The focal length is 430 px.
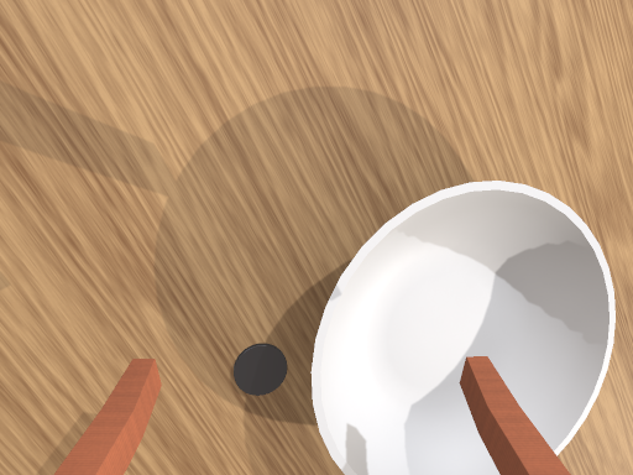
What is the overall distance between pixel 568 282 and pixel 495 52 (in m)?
0.09

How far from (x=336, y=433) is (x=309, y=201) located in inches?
3.12

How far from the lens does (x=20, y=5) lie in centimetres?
12.0

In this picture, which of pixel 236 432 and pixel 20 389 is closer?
pixel 20 389

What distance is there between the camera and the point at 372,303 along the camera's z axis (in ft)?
0.53

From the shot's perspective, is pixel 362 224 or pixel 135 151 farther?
pixel 362 224

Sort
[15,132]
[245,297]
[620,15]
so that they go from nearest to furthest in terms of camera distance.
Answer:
1. [15,132]
2. [245,297]
3. [620,15]

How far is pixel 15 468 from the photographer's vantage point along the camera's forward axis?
0.14m

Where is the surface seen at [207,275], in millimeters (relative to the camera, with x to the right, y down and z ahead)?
(-37, 13, 147)

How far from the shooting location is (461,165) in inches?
6.58

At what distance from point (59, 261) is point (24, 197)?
0.070 feet

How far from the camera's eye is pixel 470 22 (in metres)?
0.16

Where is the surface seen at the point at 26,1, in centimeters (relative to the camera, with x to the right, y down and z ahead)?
(-8.1, -6.6, 12.1)

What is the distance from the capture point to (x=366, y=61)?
0.15m

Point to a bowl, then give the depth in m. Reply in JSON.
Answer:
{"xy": [454, 306], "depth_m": 0.172}

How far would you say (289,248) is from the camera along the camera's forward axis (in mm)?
153

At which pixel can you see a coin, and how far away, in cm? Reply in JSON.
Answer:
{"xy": [260, 369], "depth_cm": 15.6}

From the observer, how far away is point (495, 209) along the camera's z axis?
0.510 ft

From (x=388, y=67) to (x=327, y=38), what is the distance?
0.95 inches
